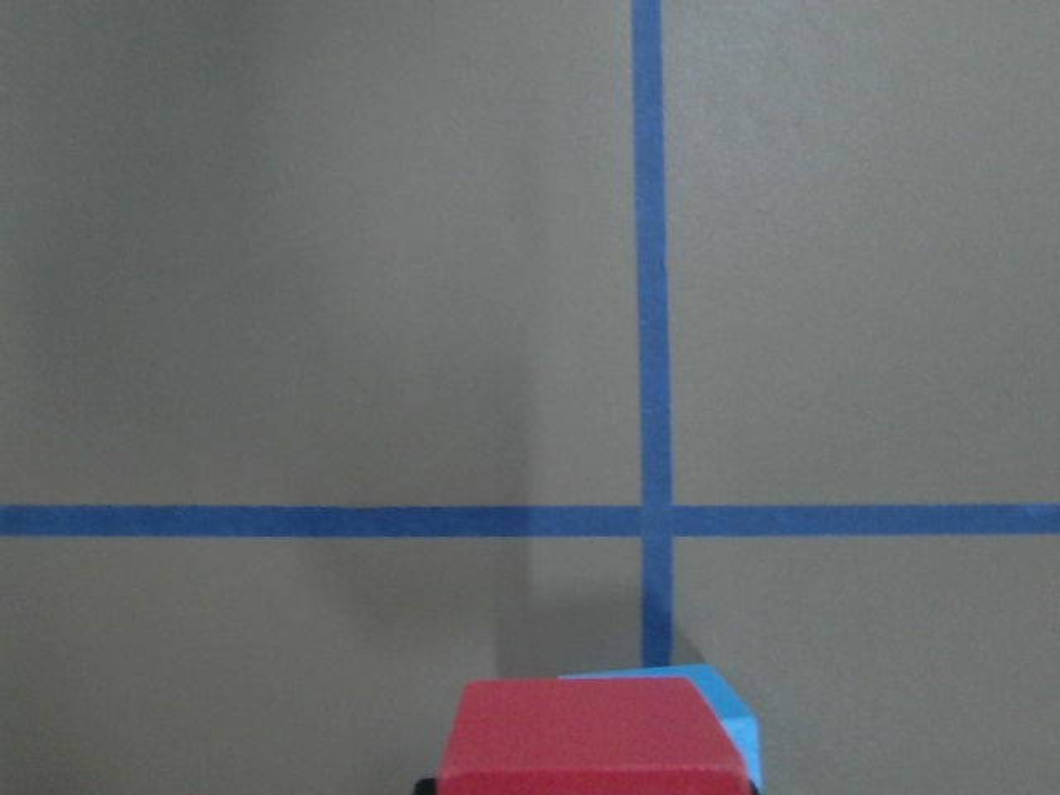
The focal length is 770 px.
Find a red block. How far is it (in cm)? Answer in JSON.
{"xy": [527, 736], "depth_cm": 13.9}
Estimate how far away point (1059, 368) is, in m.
0.255
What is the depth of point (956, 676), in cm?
24.8
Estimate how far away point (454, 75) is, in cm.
25.4
